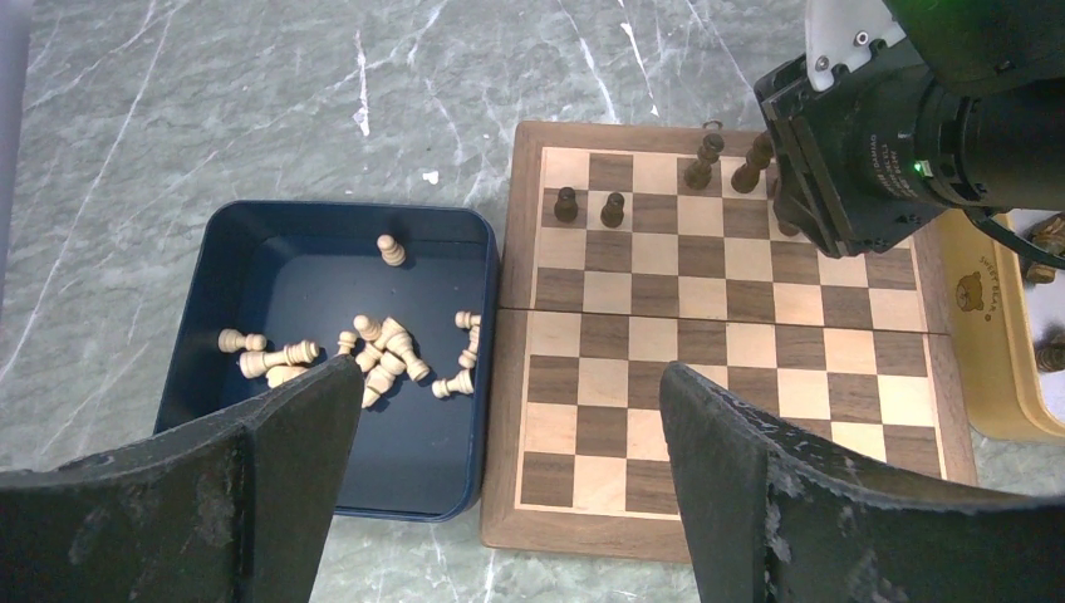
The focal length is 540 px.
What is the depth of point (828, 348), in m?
0.34
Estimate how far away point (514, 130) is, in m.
0.42
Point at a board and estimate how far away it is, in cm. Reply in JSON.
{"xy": [811, 329], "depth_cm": 34.2}
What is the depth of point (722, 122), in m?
0.42
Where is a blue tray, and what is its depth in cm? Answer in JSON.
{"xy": [290, 275], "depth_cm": 39.0}
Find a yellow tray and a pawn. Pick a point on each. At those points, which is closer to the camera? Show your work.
Yellow tray: pixel (1011, 415), depth ≈ 31.3 cm
Pawn: pixel (234, 342), depth ≈ 36.2 cm
Depths: 31.3 < 36.2
Closer to the camera: yellow tray
